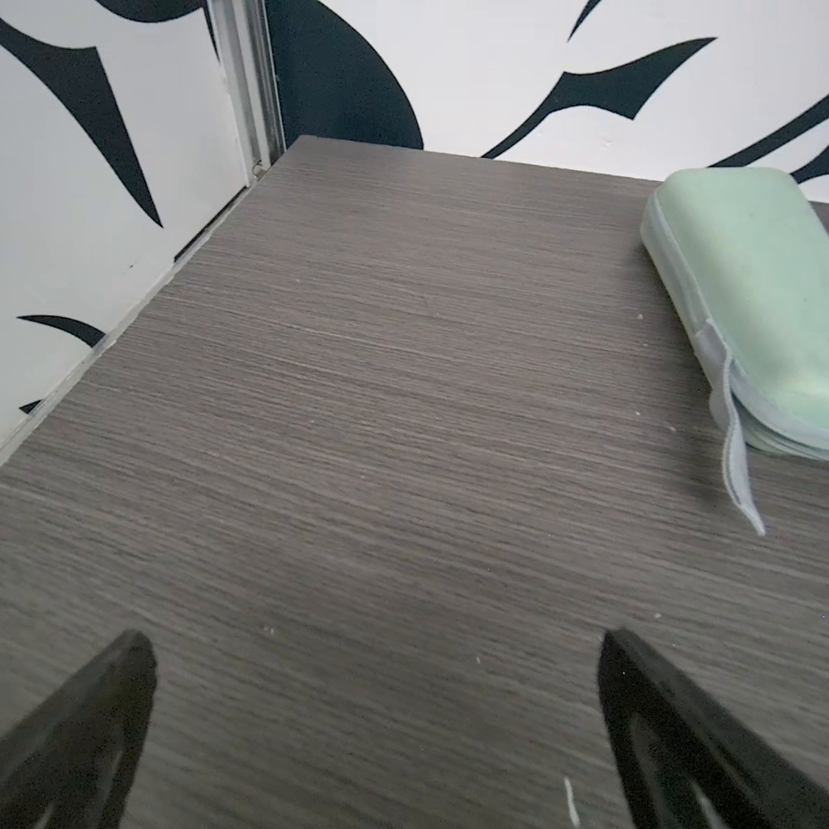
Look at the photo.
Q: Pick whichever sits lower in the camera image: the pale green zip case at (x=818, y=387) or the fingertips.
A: The fingertips.
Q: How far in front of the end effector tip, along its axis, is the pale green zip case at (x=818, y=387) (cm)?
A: 10.1 centimetres.
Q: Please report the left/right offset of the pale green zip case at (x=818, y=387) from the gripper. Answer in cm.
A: 18.0 centimetres to the right.
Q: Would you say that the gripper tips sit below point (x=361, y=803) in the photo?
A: No.
